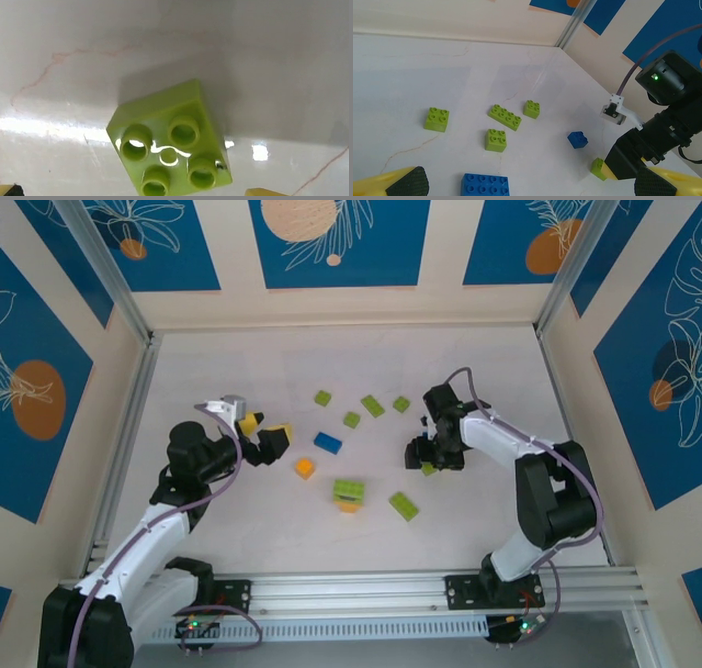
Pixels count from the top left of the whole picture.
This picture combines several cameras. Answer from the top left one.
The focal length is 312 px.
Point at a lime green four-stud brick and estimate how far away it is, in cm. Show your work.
Position in the image: (169, 140)
Edges: (150, 95), (186, 195)
Size in the image = √((186 − 150)² + (195 − 95)²) = 106 px
True size ≈ 3.6 cm
Depth = focal length × true size ÷ size in the image = 312 × 3.6 ÷ 106 = 10.6 cm
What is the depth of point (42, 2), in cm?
10.9
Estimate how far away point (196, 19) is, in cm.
10.2
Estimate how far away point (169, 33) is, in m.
0.105
